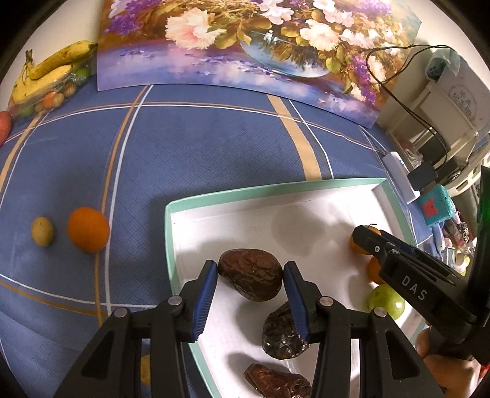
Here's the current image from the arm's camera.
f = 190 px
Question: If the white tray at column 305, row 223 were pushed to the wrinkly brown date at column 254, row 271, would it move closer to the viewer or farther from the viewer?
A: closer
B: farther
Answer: A

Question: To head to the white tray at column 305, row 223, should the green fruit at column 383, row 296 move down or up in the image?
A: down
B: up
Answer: B

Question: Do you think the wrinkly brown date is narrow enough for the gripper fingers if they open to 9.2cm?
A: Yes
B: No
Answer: A

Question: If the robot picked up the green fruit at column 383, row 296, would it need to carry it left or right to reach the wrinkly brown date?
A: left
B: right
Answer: A

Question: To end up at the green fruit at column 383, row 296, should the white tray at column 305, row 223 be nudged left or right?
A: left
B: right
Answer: B

